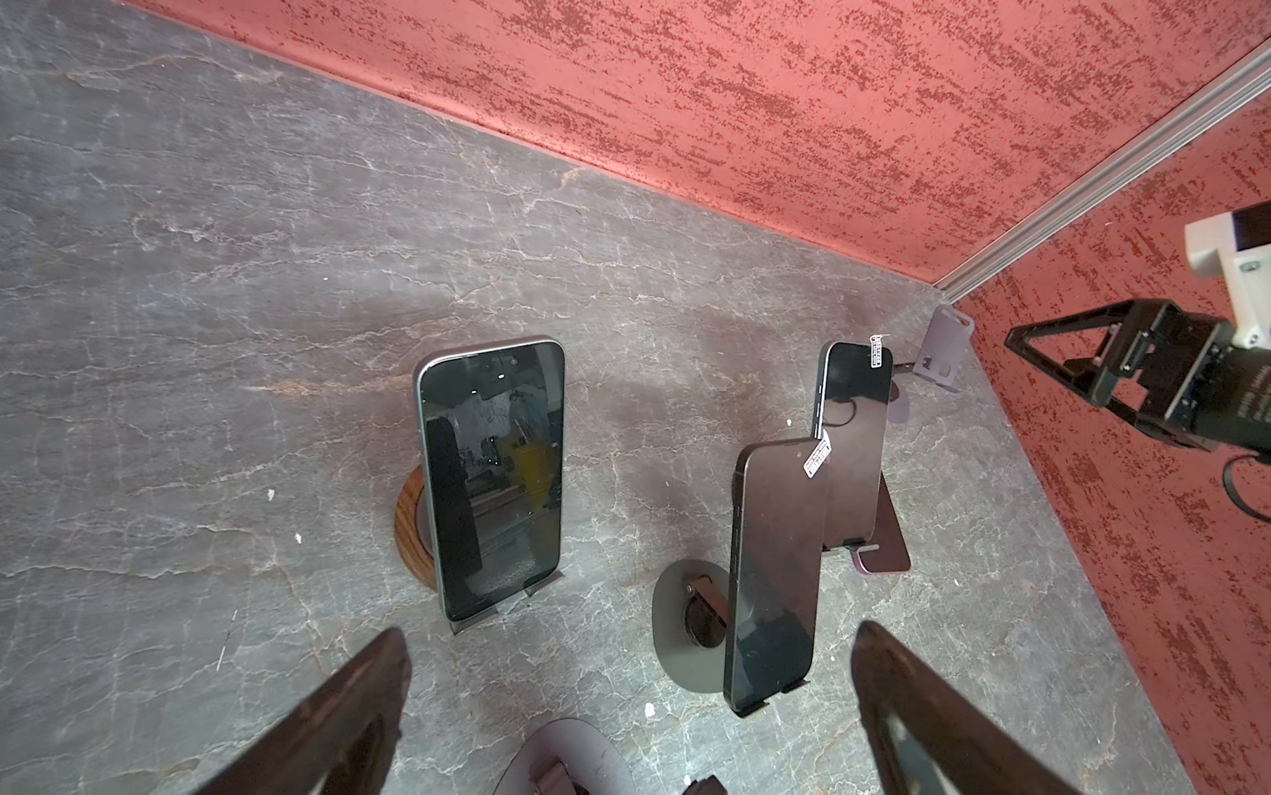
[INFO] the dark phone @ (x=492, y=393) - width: 7 centimetres
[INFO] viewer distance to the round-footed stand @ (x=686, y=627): 32 centimetres
